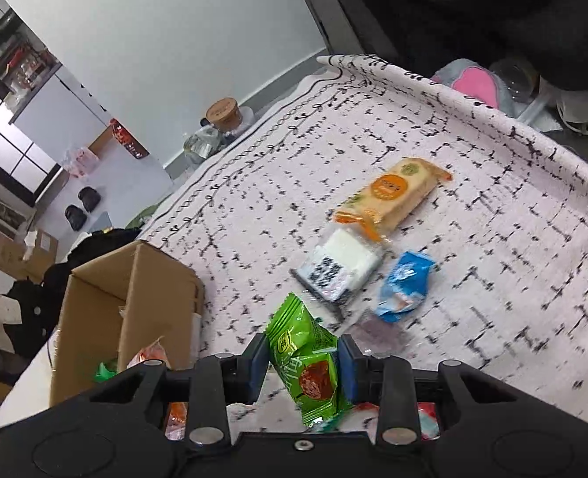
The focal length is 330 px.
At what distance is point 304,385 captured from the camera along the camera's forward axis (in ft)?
0.399

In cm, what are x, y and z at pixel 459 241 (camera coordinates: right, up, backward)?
(13.9, 0.0, -25.4)

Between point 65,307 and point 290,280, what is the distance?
0.276 metres

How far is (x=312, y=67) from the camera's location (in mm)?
1386

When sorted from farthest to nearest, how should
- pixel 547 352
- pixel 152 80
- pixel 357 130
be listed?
pixel 152 80 > pixel 357 130 > pixel 547 352

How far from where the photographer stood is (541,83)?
292 mm

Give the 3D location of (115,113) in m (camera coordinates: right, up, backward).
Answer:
(-0.725, 0.519, -1.129)

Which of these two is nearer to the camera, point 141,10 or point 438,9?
point 438,9

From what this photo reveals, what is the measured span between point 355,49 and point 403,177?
1177mm

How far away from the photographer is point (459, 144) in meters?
0.293

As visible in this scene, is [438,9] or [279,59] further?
[279,59]

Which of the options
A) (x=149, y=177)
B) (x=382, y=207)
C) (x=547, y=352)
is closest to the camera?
(x=547, y=352)

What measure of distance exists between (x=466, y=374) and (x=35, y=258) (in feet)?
6.913

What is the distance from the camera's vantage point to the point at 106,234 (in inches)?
43.93

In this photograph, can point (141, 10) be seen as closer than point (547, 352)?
No

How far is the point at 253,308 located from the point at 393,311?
139 millimetres

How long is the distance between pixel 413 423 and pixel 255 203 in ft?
1.114

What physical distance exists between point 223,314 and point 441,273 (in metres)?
0.215

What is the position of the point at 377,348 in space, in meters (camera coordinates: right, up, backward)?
(0.061, -0.079, -0.225)

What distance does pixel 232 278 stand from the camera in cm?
34.4

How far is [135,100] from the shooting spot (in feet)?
3.753

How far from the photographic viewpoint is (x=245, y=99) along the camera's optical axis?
1364mm

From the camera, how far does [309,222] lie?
1.090 ft
